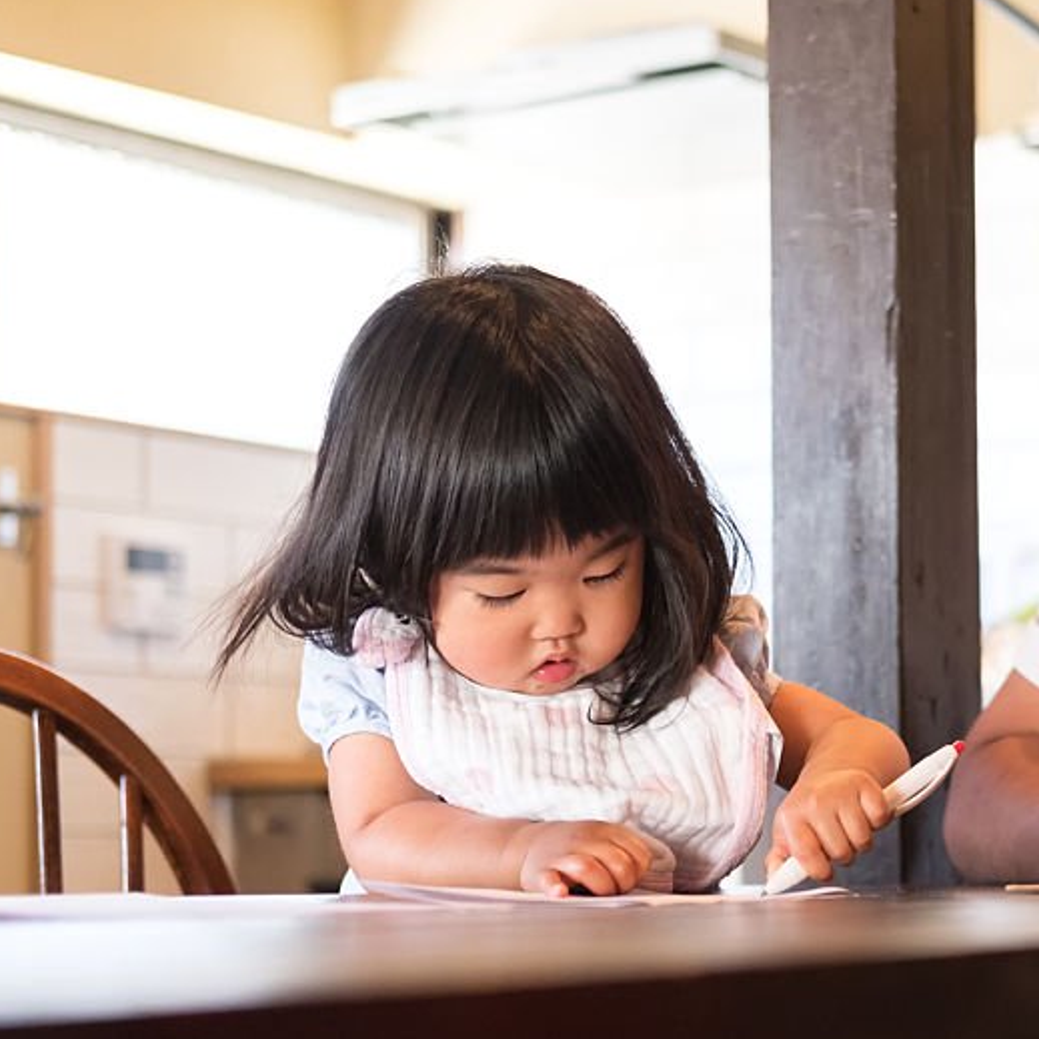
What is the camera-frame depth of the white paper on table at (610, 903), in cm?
129.3
